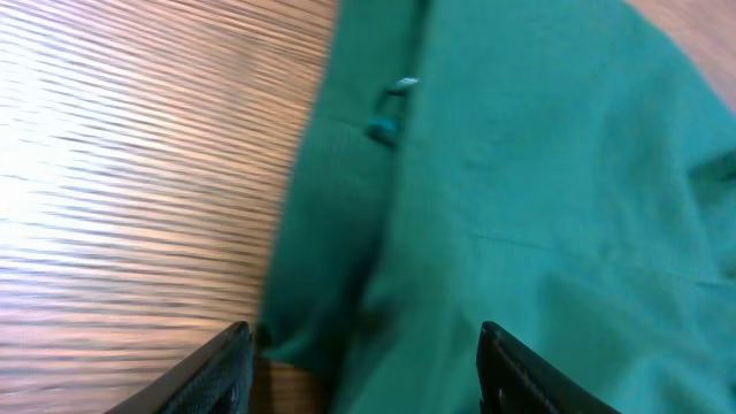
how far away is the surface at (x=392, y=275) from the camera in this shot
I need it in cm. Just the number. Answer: 13.1
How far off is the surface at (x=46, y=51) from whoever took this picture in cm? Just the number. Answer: 9.4
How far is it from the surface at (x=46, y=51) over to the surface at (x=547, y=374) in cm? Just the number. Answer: 13.6
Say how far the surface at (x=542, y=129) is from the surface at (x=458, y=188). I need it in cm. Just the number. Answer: 5.2
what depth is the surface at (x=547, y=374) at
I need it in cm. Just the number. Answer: 6.6
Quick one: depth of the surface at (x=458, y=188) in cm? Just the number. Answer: 14.5
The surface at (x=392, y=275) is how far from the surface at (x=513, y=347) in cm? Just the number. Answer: 5.8
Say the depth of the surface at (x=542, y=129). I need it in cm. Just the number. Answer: 16.2
